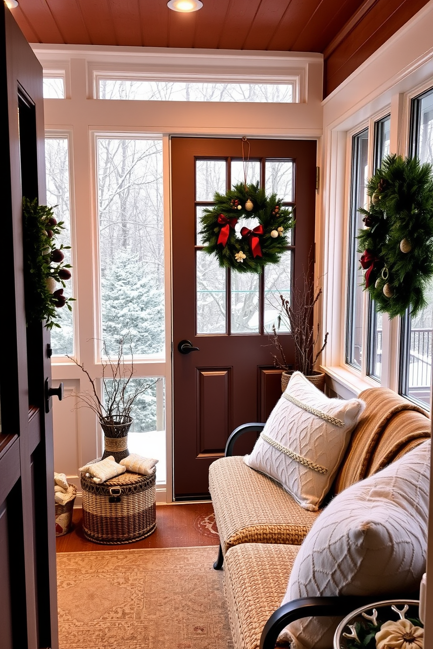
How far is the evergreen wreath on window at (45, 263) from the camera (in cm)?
153.9
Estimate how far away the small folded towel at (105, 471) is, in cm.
298.6
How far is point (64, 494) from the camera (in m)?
3.10
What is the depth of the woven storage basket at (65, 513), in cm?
309.8
